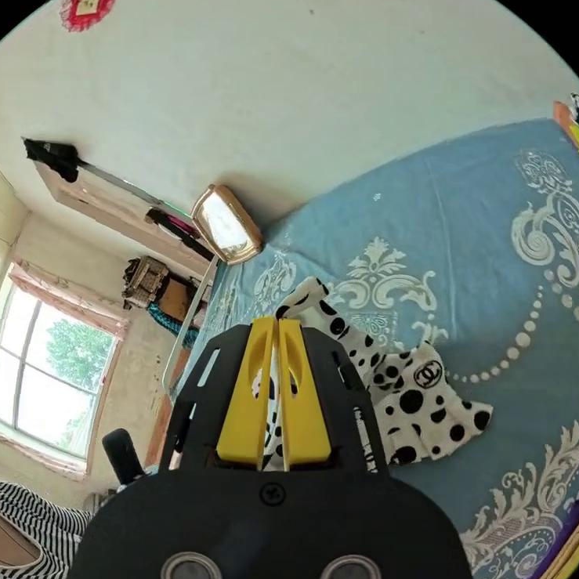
How much farther the surface at (117, 258) is than the surface at (258, 190) from the camera: 1925 millimetres.
As the crow flies, the surface at (449, 233) to the surface at (150, 427) is 4466 millimetres.
Measured from the camera, the farther of the surface at (150, 409) and the surface at (449, 233) is the surface at (150, 409).
From where the picture was taken, the surface at (150, 427) is about 2861 millimetres away.
